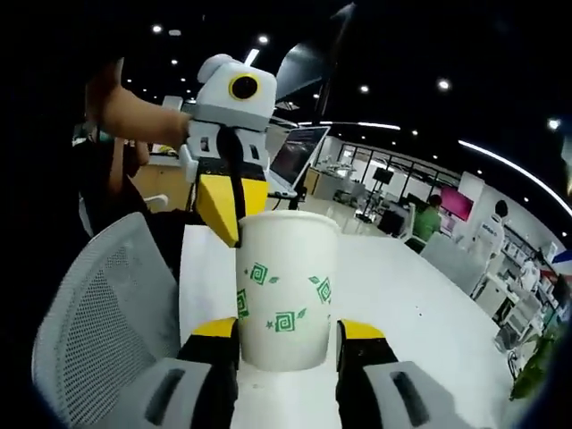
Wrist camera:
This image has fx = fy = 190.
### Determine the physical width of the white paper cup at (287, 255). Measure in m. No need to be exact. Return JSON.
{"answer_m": 0.05}

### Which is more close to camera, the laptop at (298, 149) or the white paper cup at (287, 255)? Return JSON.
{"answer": "white paper cup"}

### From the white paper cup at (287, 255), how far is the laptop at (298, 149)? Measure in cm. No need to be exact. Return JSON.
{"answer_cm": 63}

